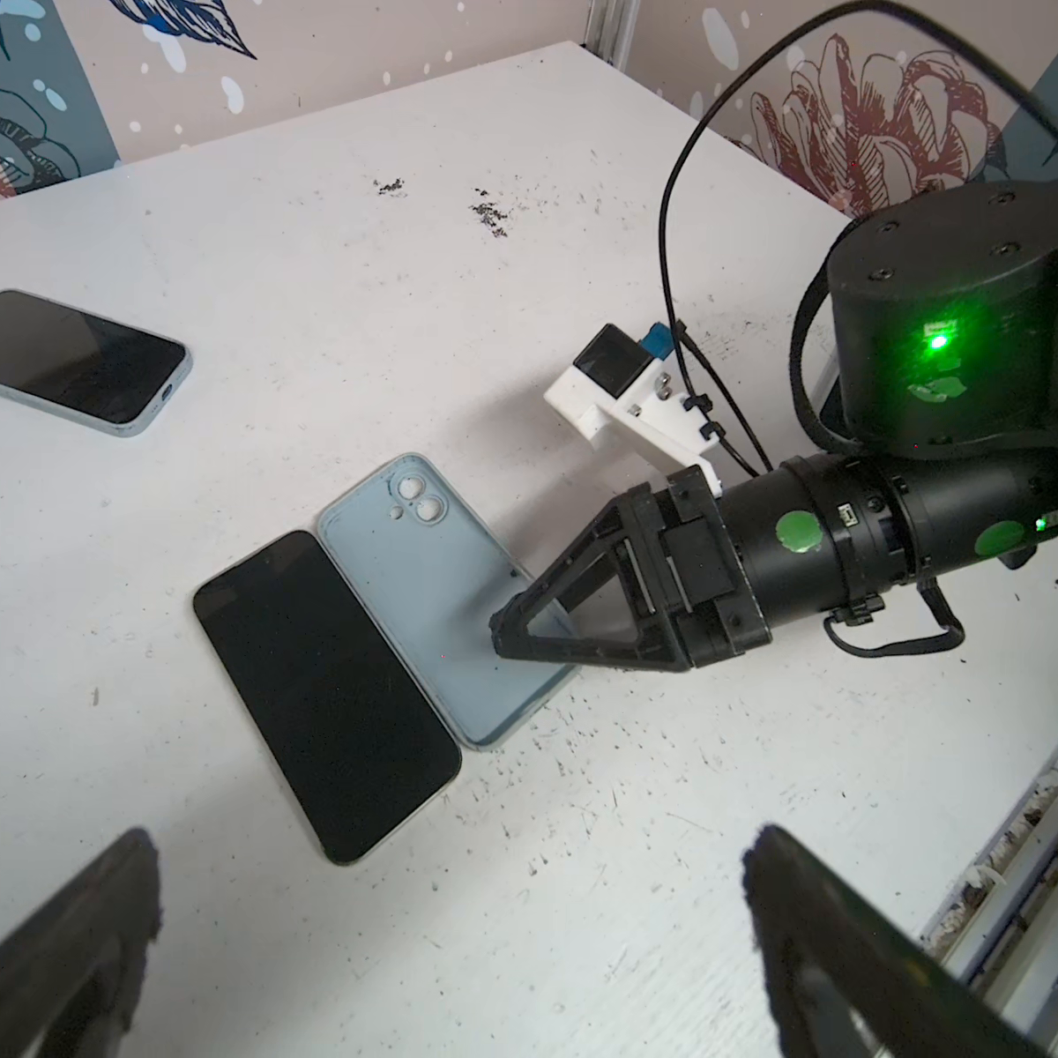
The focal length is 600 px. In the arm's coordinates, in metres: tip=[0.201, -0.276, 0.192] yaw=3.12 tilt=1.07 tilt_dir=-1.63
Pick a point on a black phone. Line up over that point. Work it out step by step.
Black phone: pixel (361, 743)
Spot straight below the gripper: (415, 920)
Gap right in the picture ≈ -0.025 m
Gap up in the picture ≈ 0.063 m
Picture right, in the arm's axes = (cos(yaw), sin(yaw)) = (cos(3.12), sin(3.12)) = (-1.000, 0.022)
Picture up, in the arm's axes = (-sin(yaw), cos(yaw)) = (-0.022, -1.000)
Move = gap right × picture right + gap up × picture up = -0.025 × (-1.000, 0.022) + 0.063 × (-0.022, -1.000) = (0.024, -0.064) m
Target = tip + move = (0.201, -0.276) + (0.024, -0.064) = (0.225, -0.340) m
Length of the move = √(0.024² + (-0.064)²) = 0.068 m
Lined up to begin with (within 0.02 m)? 0.068 ≥ 0.02, so no
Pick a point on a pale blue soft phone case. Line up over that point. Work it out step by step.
Pale blue soft phone case: pixel (431, 575)
Spot straight below the gripper: (415, 920)
Gap right in the picture ≈ 0.007 m
Gap up in the picture ≈ 0.148 m
Picture right, in the arm's axes = (cos(yaw), sin(yaw)) = (cos(3.12), sin(3.12)) = (-1.000, 0.022)
Picture up, in the arm's axes = (-sin(yaw), cos(yaw)) = (-0.022, -1.000)
Move = gap right × picture right + gap up × picture up = 0.007 × (-1.000, 0.022) + 0.148 × (-0.022, -1.000) = (-0.010, -0.148) m
Target = tip + move = (0.201, -0.276) + (-0.010, -0.148) = (0.191, -0.424) m
Length of the move = √((-0.010)² + (-0.148)²) = 0.148 m
Lined up to begin with (within 0.02 m)? 0.148 ≥ 0.02, so no
